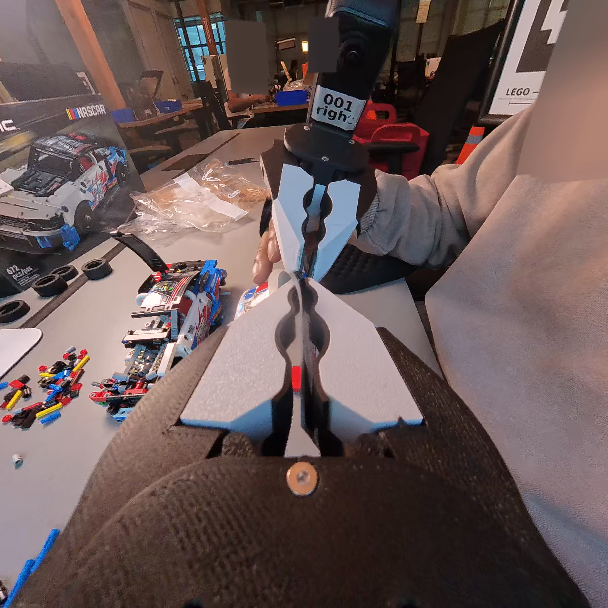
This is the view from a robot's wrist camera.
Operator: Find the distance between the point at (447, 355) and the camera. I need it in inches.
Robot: 11.1
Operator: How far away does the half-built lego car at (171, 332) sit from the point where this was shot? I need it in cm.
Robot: 29.5
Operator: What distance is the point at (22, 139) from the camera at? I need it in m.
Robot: 0.450
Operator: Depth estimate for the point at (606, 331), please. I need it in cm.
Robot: 17.9
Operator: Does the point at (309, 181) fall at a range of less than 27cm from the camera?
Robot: Yes
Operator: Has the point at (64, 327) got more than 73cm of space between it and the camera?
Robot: No
